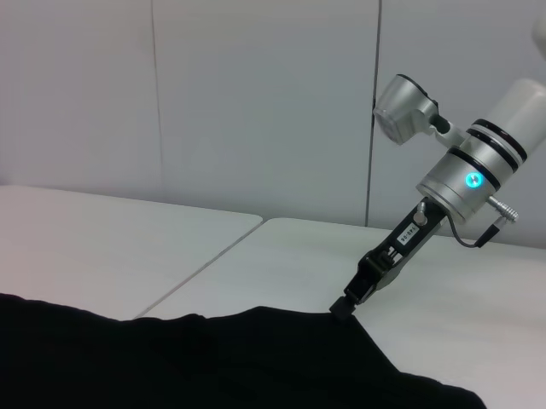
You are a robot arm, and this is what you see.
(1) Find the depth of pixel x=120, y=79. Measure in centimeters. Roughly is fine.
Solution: I'd estimate 88 cm.
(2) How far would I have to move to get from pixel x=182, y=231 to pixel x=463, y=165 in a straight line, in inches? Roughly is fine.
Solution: Straight line: 18 in.
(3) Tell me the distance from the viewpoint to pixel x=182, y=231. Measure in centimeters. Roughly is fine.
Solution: About 79 cm from the camera.
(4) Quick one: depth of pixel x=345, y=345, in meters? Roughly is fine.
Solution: It's 0.48 m away.
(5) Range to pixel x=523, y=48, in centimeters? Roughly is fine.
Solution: Somewhere near 68 cm.
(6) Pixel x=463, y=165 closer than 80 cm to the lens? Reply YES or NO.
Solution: YES.
